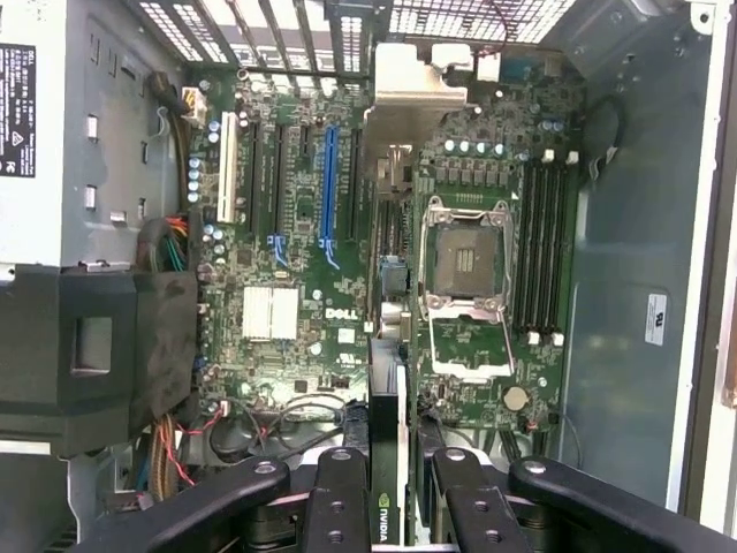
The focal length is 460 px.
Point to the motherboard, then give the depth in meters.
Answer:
(289,312), 0.369 meters

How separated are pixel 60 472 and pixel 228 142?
0.250m

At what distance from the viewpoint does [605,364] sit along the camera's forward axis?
12.67 inches

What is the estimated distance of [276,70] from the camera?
36.2 cm

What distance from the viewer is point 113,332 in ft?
0.817

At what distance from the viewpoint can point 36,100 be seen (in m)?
0.222

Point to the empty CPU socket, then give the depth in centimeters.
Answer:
(463, 259), 37.5 centimeters

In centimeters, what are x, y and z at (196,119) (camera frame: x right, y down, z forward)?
(-13.2, -12.5, 34.7)

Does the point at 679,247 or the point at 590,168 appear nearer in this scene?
the point at 679,247

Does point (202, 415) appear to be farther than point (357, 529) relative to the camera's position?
Yes

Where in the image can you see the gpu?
[386, 507]

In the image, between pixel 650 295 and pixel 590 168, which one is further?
pixel 590 168

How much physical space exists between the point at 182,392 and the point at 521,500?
29.7 centimetres

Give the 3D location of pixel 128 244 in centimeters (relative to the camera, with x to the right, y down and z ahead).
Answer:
(-15.6, -2.4, 29.3)

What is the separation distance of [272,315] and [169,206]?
11.6 centimetres

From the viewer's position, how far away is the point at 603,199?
34.2 centimetres

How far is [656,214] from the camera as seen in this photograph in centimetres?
27.2

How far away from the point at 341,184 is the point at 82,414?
0.780 ft

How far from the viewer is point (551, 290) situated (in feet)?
1.240

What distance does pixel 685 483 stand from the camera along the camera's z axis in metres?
0.237
